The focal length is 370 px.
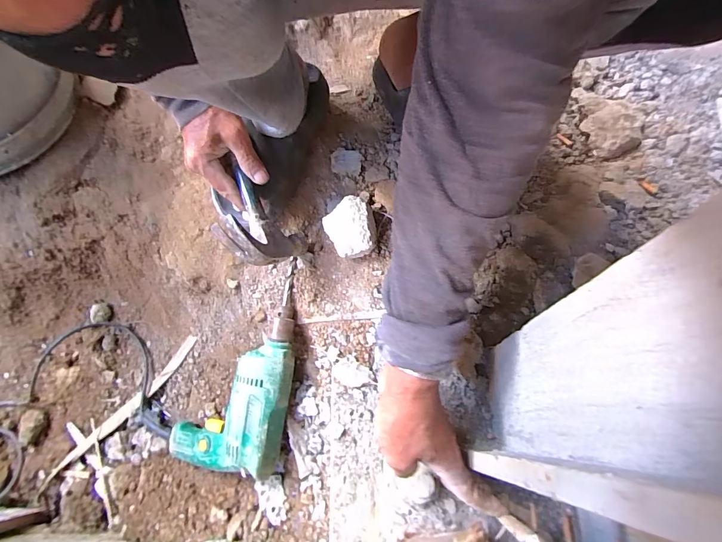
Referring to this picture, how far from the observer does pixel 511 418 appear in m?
0.344

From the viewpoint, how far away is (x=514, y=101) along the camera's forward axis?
0.222 metres

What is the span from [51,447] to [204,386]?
0.978 ft

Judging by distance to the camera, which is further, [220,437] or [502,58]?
[220,437]

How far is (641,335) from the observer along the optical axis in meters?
0.178

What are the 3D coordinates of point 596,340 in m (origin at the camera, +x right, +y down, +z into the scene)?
(0.136, 0.040, 0.213)

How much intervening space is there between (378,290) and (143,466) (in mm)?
449

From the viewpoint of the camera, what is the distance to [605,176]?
1.800 ft

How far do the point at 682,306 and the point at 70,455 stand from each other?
2.582 ft

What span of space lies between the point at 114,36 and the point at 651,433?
0.305 metres

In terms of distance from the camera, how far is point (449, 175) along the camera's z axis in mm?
246

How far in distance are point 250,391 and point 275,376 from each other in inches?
1.42

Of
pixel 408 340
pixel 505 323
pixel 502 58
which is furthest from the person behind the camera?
pixel 505 323

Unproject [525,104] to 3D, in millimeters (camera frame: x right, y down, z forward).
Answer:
(100, -101, 223)

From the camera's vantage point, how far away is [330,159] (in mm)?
559

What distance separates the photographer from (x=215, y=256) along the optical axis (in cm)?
53.6

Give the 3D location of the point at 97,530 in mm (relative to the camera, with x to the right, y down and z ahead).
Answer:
(-395, 389, 552)

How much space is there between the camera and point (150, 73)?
0.210 metres

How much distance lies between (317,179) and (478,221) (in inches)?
13.68

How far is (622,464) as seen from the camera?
0.192m

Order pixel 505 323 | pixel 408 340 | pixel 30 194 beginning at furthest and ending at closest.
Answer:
pixel 30 194, pixel 505 323, pixel 408 340

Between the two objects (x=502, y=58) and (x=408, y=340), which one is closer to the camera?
(x=502, y=58)

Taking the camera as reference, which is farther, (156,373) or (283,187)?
(156,373)
